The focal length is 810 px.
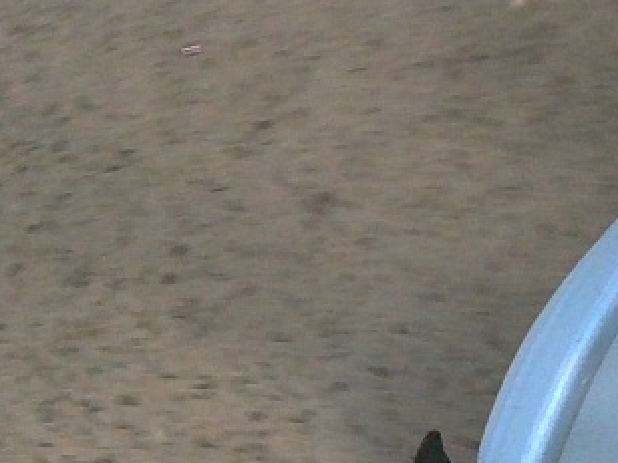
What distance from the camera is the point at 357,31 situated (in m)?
0.197

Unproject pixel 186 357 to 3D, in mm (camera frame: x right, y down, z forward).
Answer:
(-25, 26, 168)

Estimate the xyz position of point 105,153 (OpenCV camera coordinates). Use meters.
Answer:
(-0.043, -0.016, 0.177)

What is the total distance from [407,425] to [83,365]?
0.069 meters

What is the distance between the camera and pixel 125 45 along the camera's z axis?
0.604 feet

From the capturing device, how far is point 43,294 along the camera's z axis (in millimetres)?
166

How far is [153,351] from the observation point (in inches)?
6.60

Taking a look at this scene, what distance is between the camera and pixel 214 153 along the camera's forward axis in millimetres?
181

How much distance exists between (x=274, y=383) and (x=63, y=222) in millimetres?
55

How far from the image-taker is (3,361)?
0.161 metres

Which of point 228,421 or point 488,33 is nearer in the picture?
point 228,421

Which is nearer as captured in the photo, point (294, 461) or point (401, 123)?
point (294, 461)

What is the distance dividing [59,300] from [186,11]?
0.235 ft

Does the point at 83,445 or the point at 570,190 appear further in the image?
the point at 570,190

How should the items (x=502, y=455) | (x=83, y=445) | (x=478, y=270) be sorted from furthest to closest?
(x=478, y=270)
(x=83, y=445)
(x=502, y=455)

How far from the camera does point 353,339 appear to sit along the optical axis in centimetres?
17.5

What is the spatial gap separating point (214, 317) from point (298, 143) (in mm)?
44

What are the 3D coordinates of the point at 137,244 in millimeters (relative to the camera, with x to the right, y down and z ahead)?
(-36, 3, 173)

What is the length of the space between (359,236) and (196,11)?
63 millimetres

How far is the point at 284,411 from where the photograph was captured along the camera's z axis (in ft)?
0.553

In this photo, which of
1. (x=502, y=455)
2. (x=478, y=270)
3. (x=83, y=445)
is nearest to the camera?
(x=502, y=455)

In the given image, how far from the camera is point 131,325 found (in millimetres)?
168
